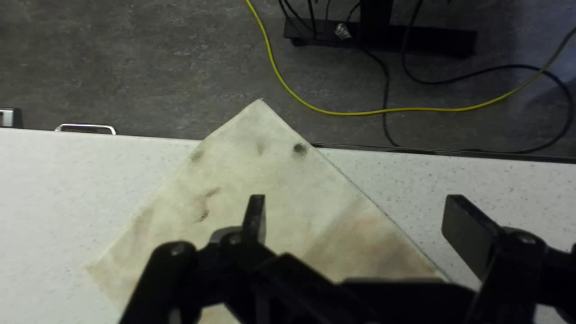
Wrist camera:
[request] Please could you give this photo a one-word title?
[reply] Cloth
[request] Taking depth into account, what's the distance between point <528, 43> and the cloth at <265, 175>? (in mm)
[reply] 1121
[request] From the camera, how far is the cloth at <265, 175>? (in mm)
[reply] 329
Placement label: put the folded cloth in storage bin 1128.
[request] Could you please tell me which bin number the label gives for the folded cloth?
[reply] Bin 1128
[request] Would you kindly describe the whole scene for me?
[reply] A stained, cream-coloured cloth lies at an angle on a white speckled surface, with dark gripper fingers in the foreground. Beyond the edge of the surface is a grey floor with a yellow cable, some black cables and a dark base.
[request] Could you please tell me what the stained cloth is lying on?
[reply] A white speckled tabletop
